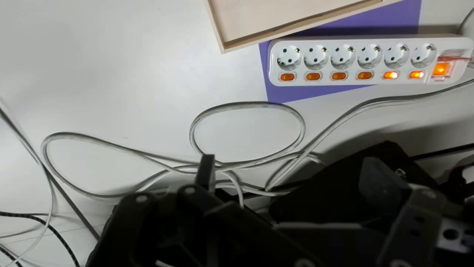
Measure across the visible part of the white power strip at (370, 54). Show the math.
True span: about 7.7 cm
Edge pixels: (370, 36), (371, 84)
Span in the image = sqrt((371 - 370)^2 + (84 - 36)^2) = 48 px
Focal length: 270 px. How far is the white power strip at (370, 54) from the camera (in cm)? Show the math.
Depth = focal length * true span / span in the image = 270 * 7.7 / 48 = 43.3 cm
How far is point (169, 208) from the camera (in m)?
0.111
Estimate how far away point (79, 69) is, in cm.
46.3
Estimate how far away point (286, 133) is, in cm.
54.0
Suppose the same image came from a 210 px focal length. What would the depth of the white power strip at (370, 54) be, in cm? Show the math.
Depth = focal length * true span / span in the image = 210 * 7.7 / 48 = 33.7 cm
